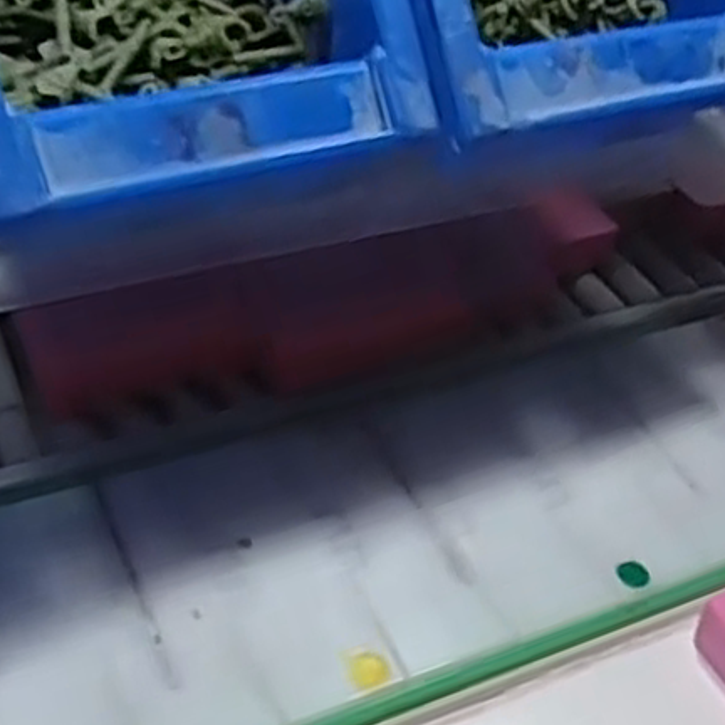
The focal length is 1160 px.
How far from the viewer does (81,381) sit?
435mm

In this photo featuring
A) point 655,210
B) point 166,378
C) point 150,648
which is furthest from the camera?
point 655,210

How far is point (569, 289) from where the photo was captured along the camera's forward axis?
19.99 inches

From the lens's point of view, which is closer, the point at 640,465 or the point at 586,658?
the point at 586,658

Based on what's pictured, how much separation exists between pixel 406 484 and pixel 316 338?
0.074 meters

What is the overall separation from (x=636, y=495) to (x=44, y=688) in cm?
20.2

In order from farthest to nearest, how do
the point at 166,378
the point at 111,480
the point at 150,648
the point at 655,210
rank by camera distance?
the point at 655,210 → the point at 166,378 → the point at 111,480 → the point at 150,648

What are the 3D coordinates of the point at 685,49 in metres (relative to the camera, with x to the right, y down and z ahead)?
(0.101, -0.098, 0.355)

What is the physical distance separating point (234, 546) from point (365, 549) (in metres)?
0.042

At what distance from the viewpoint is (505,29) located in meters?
0.372

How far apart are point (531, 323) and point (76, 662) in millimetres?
230

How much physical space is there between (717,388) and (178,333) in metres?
0.208

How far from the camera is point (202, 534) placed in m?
0.378

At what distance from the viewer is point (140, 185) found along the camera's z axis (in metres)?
0.298

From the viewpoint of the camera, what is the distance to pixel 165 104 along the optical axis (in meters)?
0.298

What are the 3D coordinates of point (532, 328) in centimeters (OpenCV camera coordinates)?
(7.1, -1.4, 48.1)

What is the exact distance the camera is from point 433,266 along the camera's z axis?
1.507 feet

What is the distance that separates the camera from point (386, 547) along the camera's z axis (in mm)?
378

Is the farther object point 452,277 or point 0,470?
point 452,277

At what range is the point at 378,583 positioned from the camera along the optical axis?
36.7 centimetres

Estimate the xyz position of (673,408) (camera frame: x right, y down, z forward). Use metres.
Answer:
(0.118, 0.018, 0.433)

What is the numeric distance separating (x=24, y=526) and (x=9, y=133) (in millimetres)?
150

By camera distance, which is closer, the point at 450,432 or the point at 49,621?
the point at 49,621
